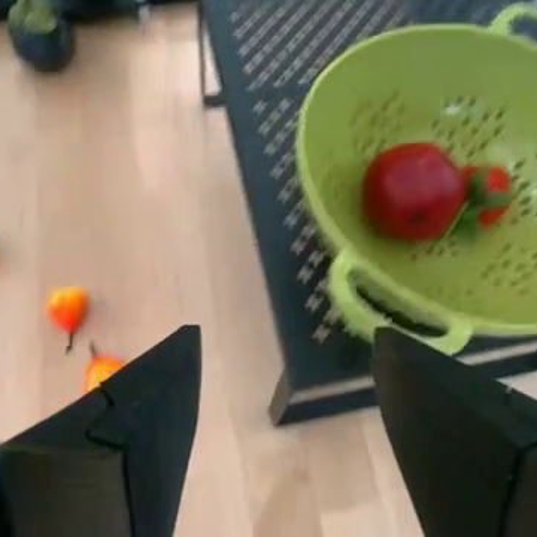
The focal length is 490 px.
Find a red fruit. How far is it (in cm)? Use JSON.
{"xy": [413, 185], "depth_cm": 22.2}
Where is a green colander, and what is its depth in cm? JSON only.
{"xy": [452, 84], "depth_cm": 24.5}
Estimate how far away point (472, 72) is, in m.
0.240
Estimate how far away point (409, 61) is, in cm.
23.5
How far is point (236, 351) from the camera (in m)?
0.388
